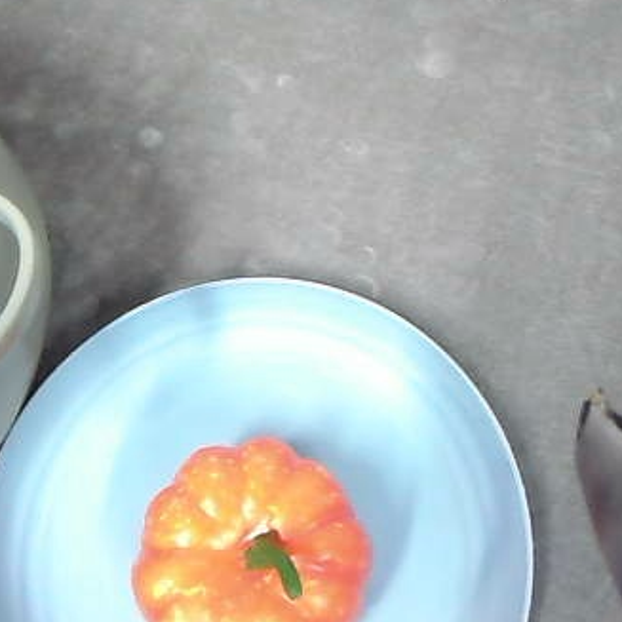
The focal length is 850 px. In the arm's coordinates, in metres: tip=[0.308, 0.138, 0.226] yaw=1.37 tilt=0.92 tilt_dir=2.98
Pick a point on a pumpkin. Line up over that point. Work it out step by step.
Pumpkin: at (250, 548)
Where the gripper would land: (299, 596)
Offset right in the picture ≈ -0.016 m
Offset up in the picture ≈ 0.015 m
Picture right, in the arm's axes = (cos(yaw), sin(yaw)) = (cos(1.37), sin(1.37)) = (0.199, 0.980)
Picture up, in the arm's axes = (-sin(yaw), cos(yaw)) = (-0.980, 0.199)
Move = offset right × picture right + offset up × picture up = -0.016 × (0.199, 0.980) + 0.015 × (-0.980, 0.199) = (-0.018, -0.013) m
New position = tip + move = (0.308, 0.138) + (-0.018, -0.013) = (0.290, 0.125) m
Length of the move = √((-0.018)² + (-0.013)²) = 0.022 m
Already lined up (within 0.02 m)? 0.022 ≥ 0.02, so no
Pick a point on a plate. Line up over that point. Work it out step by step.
Plate: at (419, 413)
Where the gripper would land: (299, 596)
Offset right in the picture ≈ 0.046 m
Offset up in the picture ≈ 0.078 m
Picture right, in the arm's axes = (cos(yaw), sin(yaw)) = (cos(1.37), sin(1.37)) = (0.199, 0.980)
Picture up, in the arm's axes = (-sin(yaw), cos(yaw)) = (-0.980, 0.199)
Move = offset right × picture right + offset up × picture up = 0.046 × (0.199, 0.980) + 0.078 × (-0.980, 0.199) = (-0.067, 0.061) m
New position = tip + move = (0.308, 0.138) + (-0.067, 0.061) = (0.241, 0.199) m
Length of the move = √((-0.067)² + 0.061²) = 0.091 m
Already lined up (within 0.02 m)? 0.091 ≥ 0.02, so no
